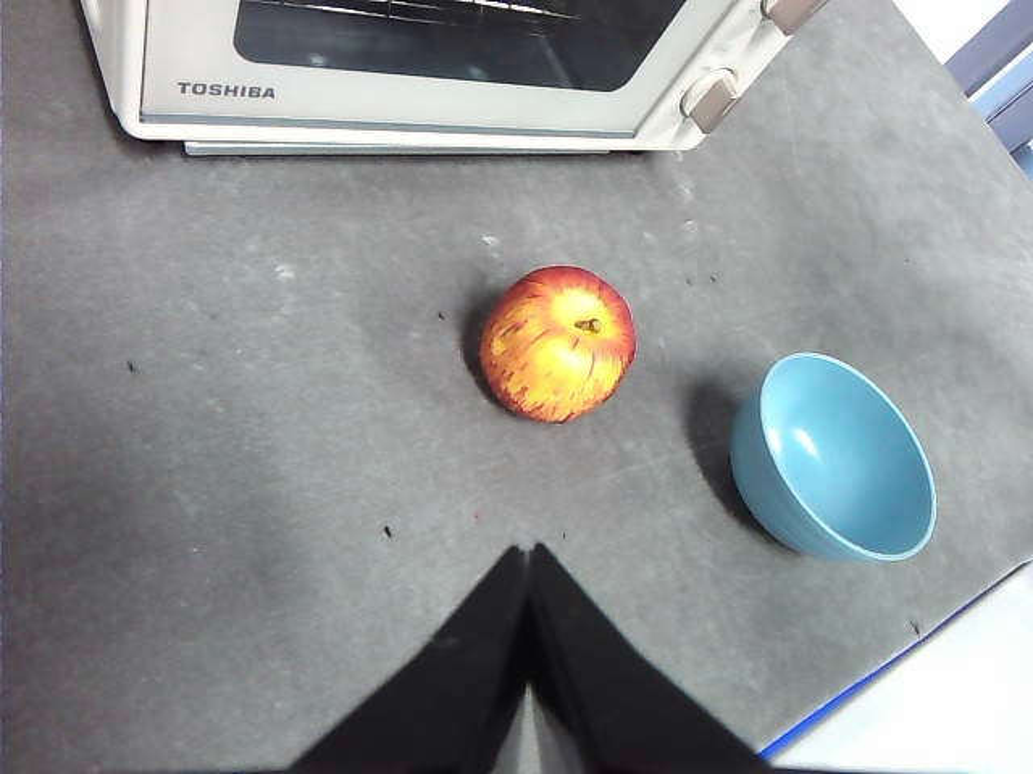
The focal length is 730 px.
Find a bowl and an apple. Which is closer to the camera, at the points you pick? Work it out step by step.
Bowl: at (830, 466), depth ~ 46.0 cm
Apple: at (557, 339), depth ~ 33.8 cm
Depths: 33.8 < 46.0
Answer: apple
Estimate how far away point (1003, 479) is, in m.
0.57
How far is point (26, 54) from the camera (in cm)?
35.7
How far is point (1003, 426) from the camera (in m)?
0.61
